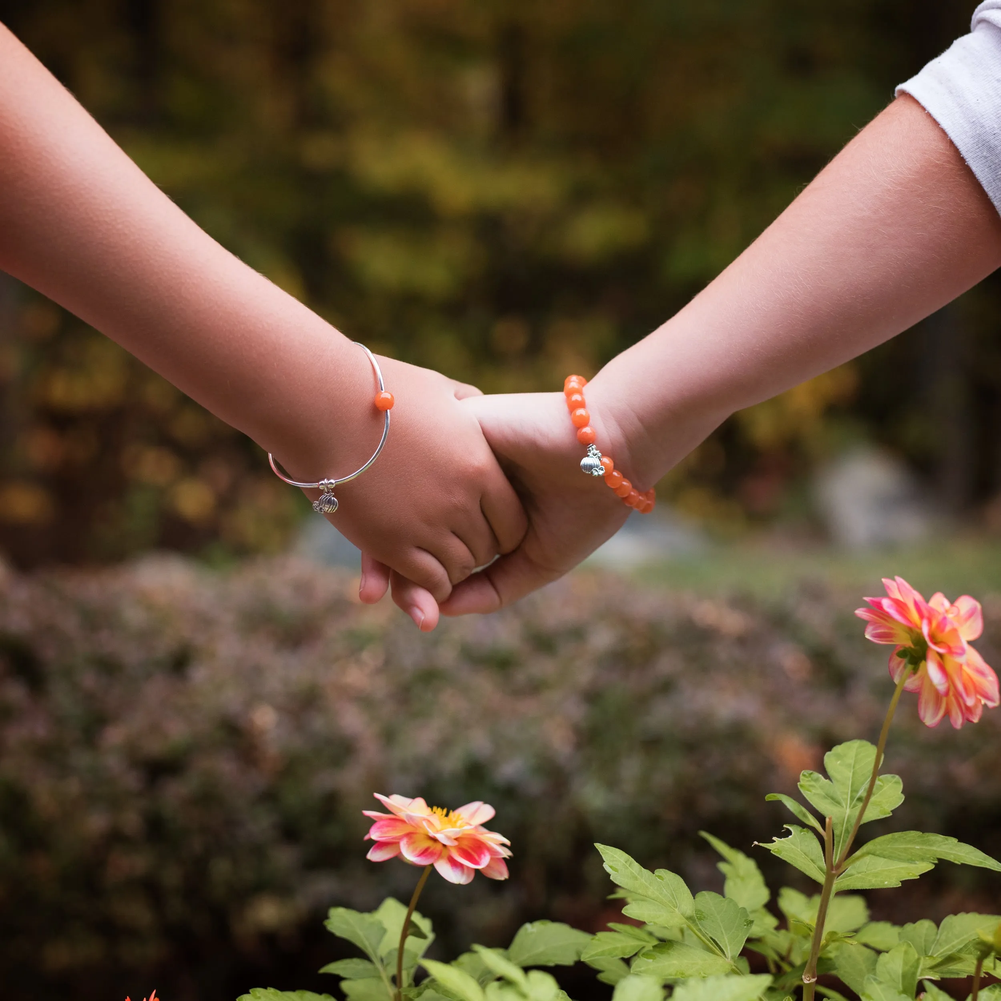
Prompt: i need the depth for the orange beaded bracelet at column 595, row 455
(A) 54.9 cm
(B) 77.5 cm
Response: (A)

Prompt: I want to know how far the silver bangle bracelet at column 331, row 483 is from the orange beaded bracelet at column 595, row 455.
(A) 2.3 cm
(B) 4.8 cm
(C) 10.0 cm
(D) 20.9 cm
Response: (C)

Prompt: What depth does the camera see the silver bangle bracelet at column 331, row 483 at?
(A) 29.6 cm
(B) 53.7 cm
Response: (B)

